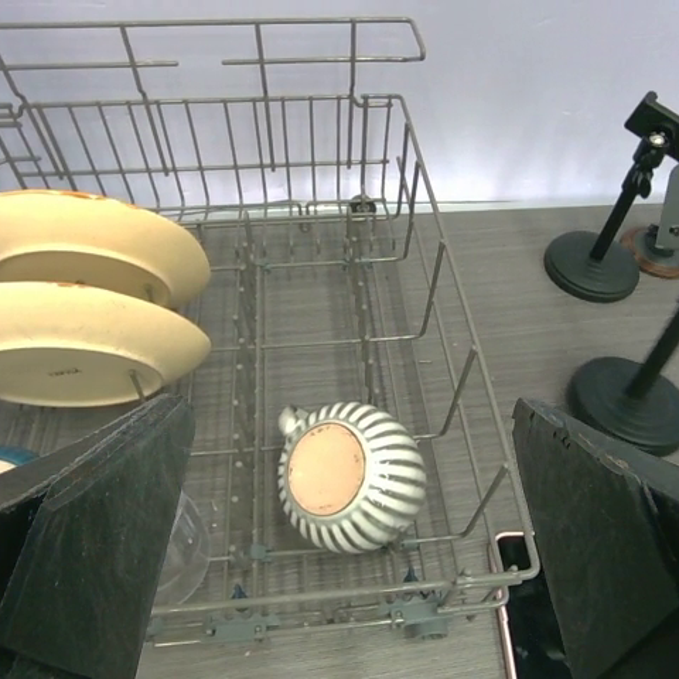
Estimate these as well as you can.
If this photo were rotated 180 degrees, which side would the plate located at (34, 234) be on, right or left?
right
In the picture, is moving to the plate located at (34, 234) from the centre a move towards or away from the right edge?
away from
